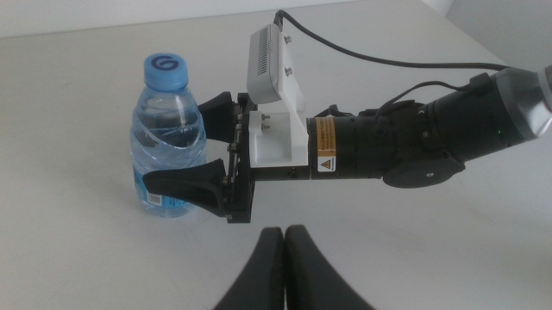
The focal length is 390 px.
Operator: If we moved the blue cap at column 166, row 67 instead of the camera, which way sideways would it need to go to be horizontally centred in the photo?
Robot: right
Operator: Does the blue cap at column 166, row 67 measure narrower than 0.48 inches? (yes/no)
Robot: no
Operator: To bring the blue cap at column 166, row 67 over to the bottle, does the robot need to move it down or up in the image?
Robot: down
